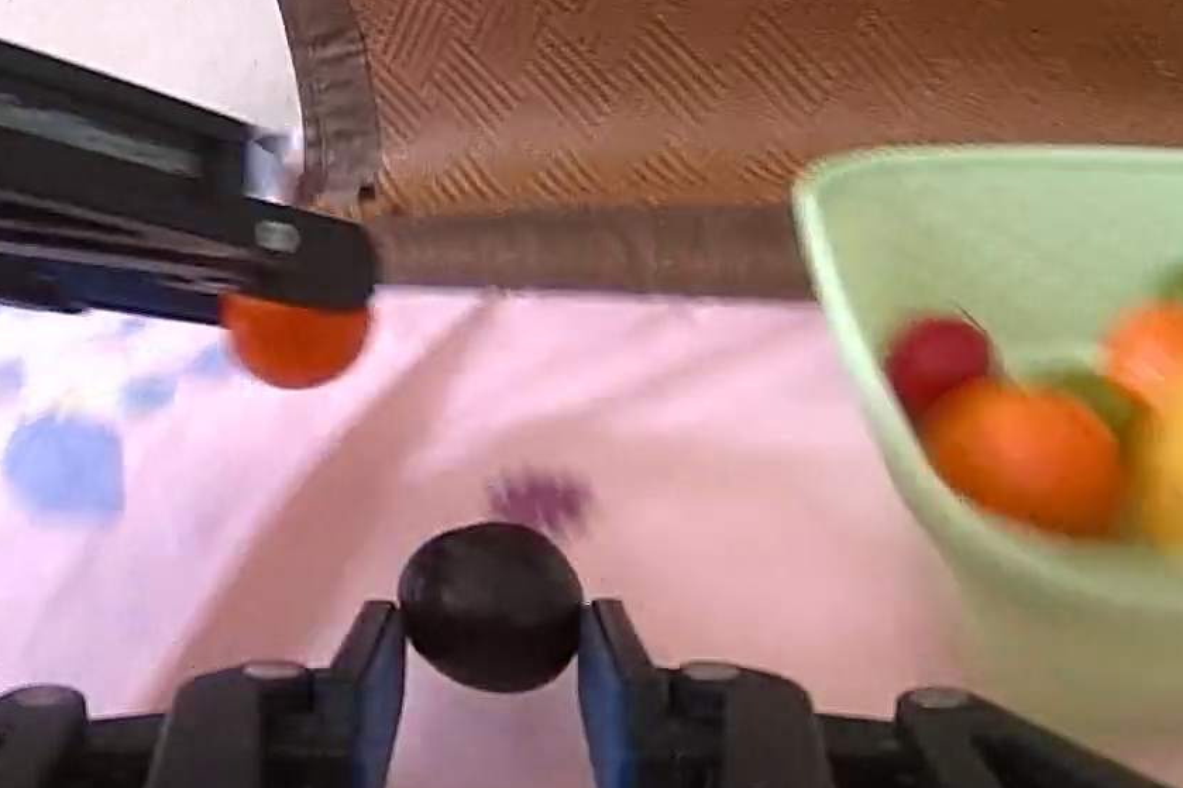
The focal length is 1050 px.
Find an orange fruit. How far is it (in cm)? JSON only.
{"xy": [296, 344], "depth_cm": 18.4}
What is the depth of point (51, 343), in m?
0.343
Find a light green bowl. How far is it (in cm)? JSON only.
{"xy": [963, 236], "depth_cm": 25.4}
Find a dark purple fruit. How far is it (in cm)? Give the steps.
Location: (494, 605)
Edge pixels: (490, 522), (490, 692)
Size in the image = 692 - 522 = 170 px
Physical size ≈ 2.4 cm
Depth = focal length * physical size / size in the image = 1050 * 2.4 / 170 = 14.8 cm
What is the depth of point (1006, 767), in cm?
7.7
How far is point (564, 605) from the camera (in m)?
0.140
